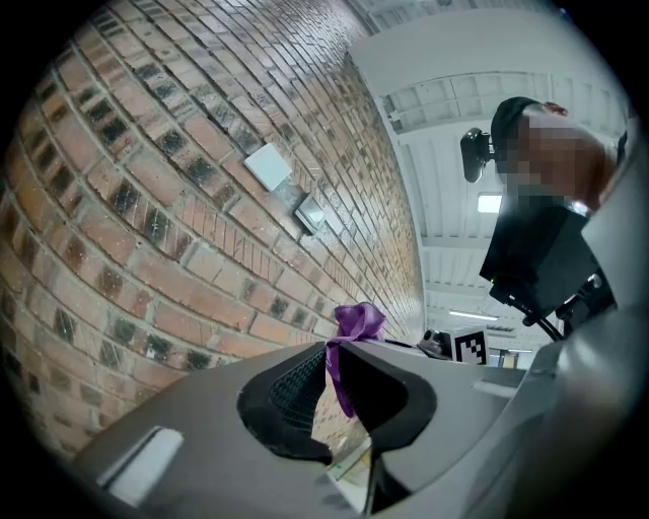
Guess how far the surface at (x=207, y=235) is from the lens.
23.5 cm
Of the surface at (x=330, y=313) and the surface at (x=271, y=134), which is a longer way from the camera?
The surface at (x=330, y=313)
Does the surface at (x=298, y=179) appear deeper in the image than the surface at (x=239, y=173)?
Yes
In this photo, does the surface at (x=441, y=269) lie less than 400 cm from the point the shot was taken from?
Yes
